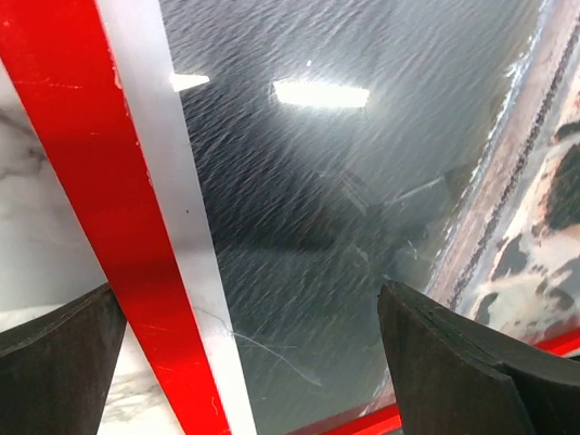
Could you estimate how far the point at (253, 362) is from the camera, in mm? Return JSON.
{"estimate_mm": 192}

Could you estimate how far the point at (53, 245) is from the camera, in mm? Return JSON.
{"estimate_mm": 127}

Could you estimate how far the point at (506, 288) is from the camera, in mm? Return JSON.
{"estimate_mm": 239}

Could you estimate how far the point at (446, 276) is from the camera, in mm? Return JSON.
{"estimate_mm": 208}

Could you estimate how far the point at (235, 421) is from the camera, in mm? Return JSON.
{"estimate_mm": 216}

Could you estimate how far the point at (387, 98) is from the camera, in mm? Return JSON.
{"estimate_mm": 135}

